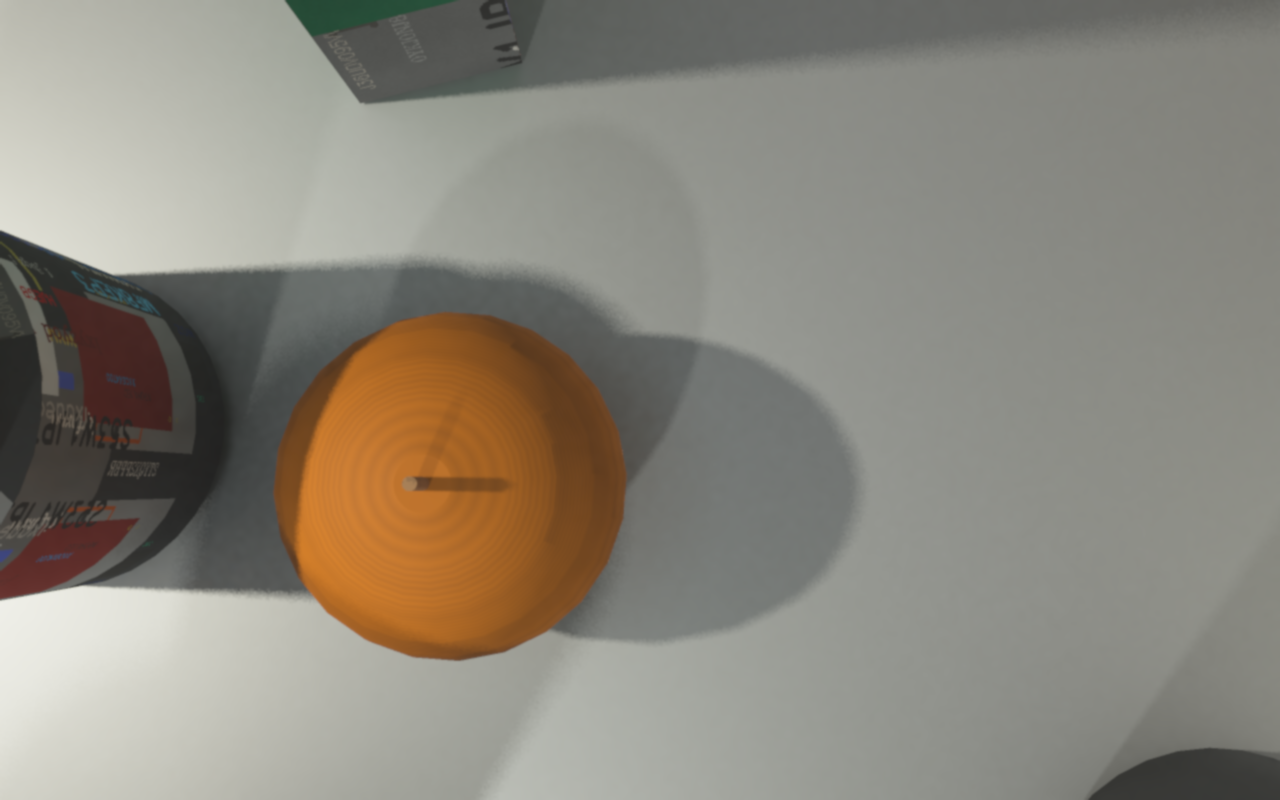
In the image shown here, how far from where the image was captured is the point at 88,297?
0.20m

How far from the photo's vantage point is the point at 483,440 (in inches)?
7.21

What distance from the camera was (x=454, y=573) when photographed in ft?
0.60

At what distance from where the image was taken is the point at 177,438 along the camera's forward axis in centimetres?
21.8

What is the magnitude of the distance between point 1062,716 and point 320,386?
7.30 inches

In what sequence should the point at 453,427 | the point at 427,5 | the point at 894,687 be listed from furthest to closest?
the point at 894,687 > the point at 427,5 > the point at 453,427

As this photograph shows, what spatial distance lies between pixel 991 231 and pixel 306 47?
0.581 feet

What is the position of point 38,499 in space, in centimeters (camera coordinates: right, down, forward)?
(-10.2, 1.7, 17.3)

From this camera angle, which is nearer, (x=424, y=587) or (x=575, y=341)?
(x=424, y=587)

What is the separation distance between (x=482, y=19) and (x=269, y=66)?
0.211 ft

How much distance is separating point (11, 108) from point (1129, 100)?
0.28 metres

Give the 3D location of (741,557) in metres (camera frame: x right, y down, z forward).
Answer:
(0.024, 0.038, 0.245)

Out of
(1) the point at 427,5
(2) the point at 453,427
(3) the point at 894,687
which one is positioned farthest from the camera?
(3) the point at 894,687

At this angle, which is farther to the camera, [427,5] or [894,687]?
[894,687]

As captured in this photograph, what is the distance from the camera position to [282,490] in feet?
0.63

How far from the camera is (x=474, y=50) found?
24.1 cm

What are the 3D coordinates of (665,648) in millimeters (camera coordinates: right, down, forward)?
(6, 59, 244)

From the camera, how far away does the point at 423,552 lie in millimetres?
181

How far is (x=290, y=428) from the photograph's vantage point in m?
0.20

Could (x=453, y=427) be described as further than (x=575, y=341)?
No

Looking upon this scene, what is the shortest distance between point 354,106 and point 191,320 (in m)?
0.07

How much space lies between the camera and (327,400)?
0.625 feet

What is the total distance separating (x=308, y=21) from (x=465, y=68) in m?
0.05
